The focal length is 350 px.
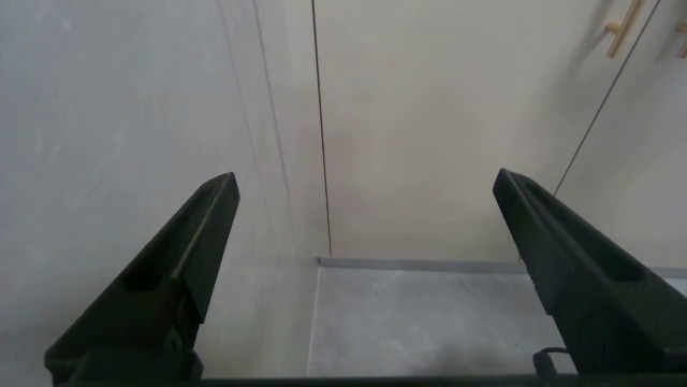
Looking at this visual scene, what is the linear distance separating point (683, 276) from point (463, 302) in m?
0.447

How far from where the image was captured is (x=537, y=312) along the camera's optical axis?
72.4 cm

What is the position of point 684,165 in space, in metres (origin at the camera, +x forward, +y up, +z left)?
(0.502, 0.048, -0.494)

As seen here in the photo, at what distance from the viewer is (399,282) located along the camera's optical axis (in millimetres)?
777

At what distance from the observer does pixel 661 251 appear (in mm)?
632

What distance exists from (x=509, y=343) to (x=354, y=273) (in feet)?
1.127

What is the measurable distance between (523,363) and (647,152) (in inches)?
17.10

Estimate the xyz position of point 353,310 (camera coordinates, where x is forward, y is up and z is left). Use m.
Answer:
(0.743, -0.238, -0.021)

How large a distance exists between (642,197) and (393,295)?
0.473m

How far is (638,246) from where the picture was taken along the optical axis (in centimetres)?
62.6

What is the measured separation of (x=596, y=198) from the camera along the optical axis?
1.801ft

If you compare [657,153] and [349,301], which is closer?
[657,153]

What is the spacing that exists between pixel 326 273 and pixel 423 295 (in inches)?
8.59

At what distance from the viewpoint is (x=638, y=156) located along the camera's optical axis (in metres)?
0.492

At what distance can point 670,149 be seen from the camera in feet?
1.588

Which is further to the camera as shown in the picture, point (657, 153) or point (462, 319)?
point (462, 319)

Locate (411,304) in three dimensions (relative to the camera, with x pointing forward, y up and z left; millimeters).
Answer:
(746, -228, -145)

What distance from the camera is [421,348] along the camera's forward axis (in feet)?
2.262

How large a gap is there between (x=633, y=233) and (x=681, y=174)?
13.2 cm

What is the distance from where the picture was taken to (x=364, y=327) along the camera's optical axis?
0.719 meters
